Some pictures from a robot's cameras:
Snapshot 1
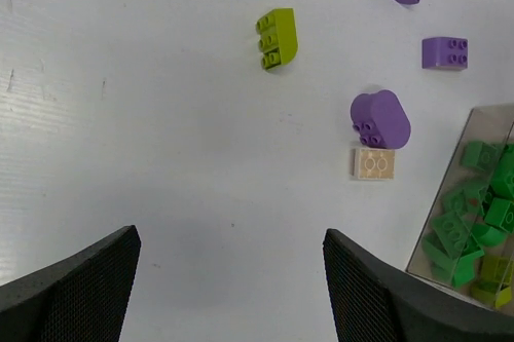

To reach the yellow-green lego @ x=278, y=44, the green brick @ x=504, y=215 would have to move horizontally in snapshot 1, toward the left.
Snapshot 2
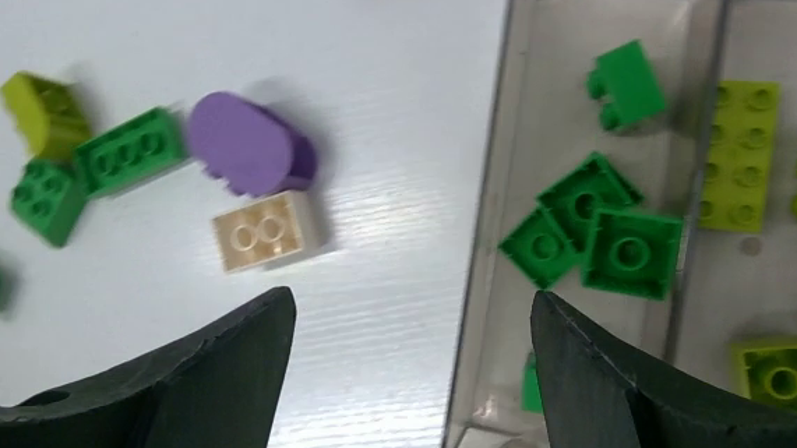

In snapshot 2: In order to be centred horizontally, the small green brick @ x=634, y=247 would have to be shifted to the left.
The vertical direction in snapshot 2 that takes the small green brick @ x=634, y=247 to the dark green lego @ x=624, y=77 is up.
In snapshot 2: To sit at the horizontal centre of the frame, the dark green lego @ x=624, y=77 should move left.
